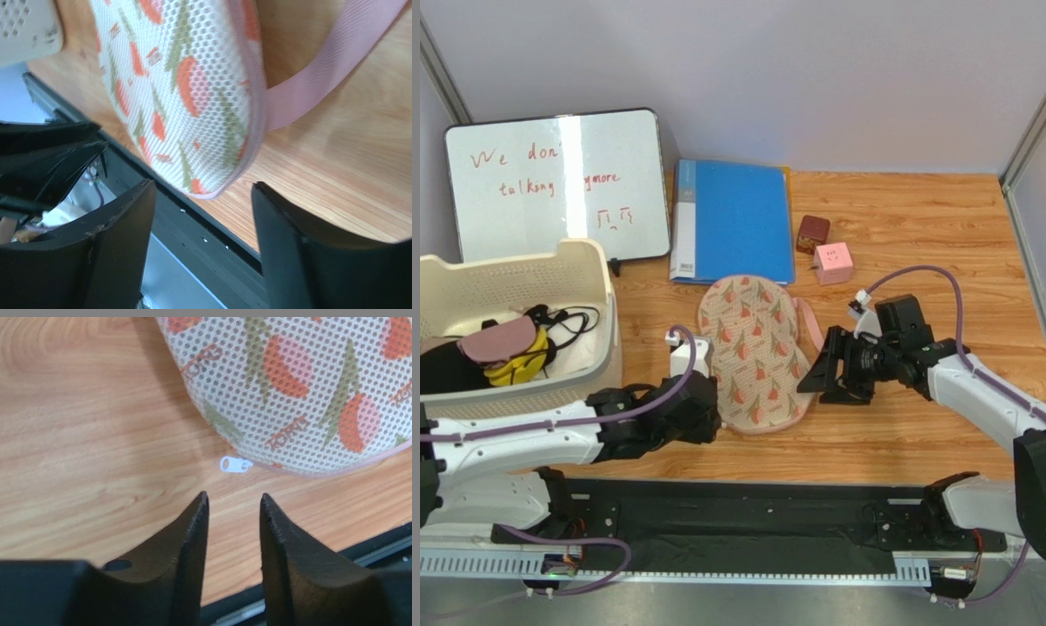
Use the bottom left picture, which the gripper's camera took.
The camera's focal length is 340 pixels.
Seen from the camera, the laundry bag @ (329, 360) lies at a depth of 0.157m.
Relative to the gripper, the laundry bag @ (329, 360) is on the right.
